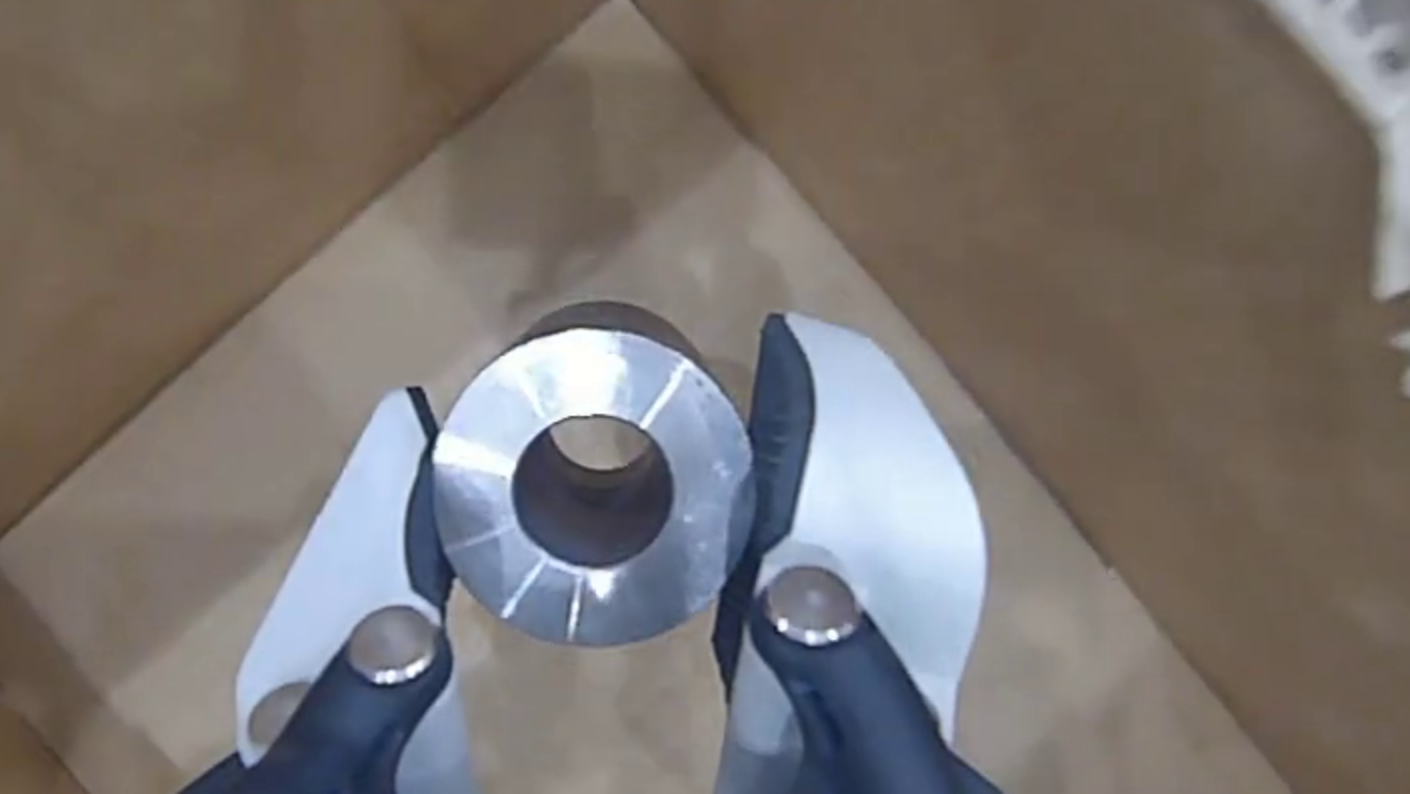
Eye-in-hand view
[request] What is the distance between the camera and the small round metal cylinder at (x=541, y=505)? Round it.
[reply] 11 cm.
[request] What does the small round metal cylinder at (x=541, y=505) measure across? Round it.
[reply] 3 cm.
